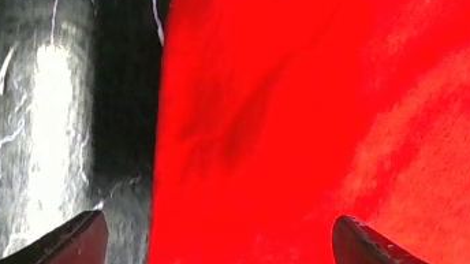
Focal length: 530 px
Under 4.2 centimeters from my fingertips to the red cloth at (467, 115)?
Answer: No.
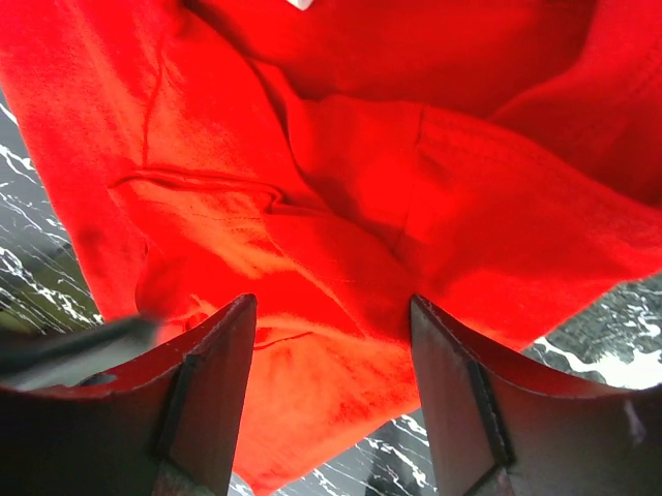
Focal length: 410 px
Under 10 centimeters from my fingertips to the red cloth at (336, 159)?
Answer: Yes.
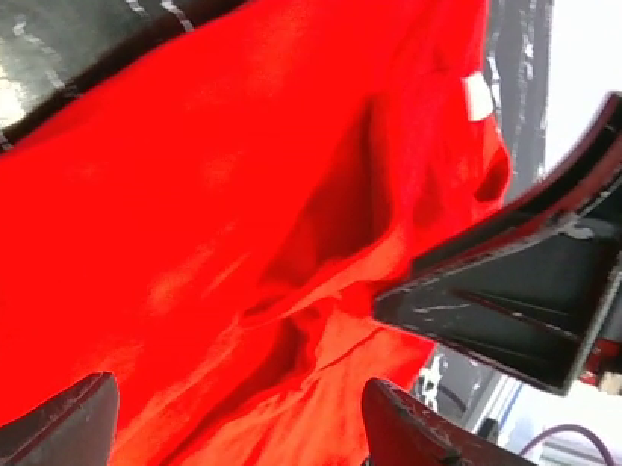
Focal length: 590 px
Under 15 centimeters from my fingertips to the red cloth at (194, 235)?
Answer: Yes.
